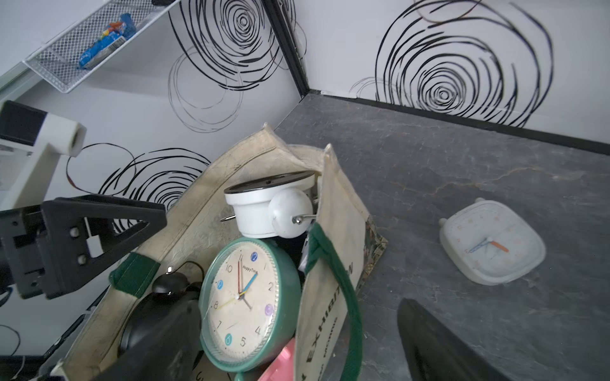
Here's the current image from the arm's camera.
Input: Which edge should a side-to-side scan start from, left or right, if the teal clock at pixel (x=251, y=290) is meant to come after the white alarm clock at pixel (x=494, y=246)?
Output: right
Input: Should a hand pushing the teal clock at pixel (x=251, y=290) toward the gripper rest on its left side, camera's view?
Output: yes
